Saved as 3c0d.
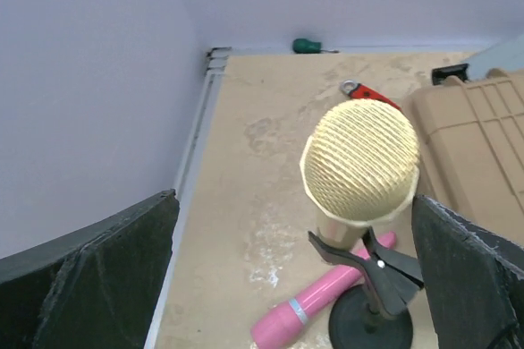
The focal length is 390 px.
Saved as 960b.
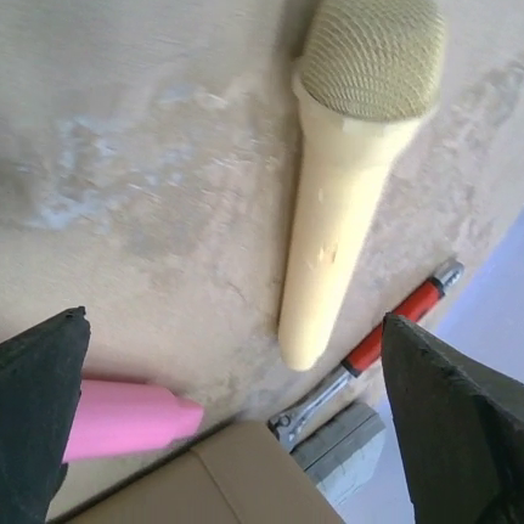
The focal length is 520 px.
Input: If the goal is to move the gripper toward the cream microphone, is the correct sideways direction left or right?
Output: right
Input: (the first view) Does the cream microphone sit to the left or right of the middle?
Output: right
